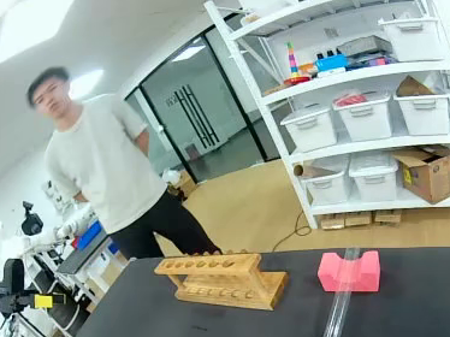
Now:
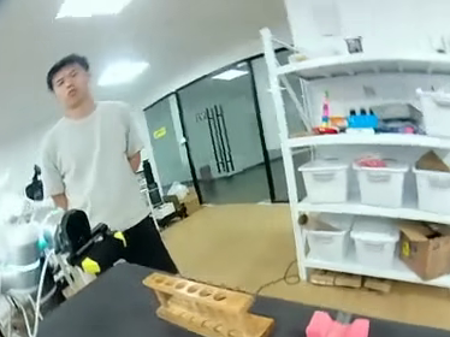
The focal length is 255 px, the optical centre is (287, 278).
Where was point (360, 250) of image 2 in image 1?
[362, 187]
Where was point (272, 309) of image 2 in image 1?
[285, 263]
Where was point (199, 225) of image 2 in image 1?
[200, 203]
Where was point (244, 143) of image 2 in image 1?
[222, 114]
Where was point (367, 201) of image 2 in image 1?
[357, 138]
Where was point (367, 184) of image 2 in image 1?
[353, 122]
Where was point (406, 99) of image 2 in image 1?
[370, 32]
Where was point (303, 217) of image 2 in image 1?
[298, 168]
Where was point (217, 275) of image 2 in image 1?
[229, 245]
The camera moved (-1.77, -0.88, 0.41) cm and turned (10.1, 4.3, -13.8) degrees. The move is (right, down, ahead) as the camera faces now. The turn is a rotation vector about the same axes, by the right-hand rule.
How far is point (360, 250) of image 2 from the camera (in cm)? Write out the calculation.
Match in image 1: (362, 187)
Lens distortion: too large to triangulate
Depth by eye ~ 155.8 cm
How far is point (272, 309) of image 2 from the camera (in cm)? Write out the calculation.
Match in image 1: (285, 263)
Lens distortion: small
Without the rotation = (285, 263) rotated by (-10.1, -4.3, 13.8) degrees = (264, 305)
Shift in x = 264 - 272 = -8 px, too small to triangulate
Depth by eye ~ 44.5 cm
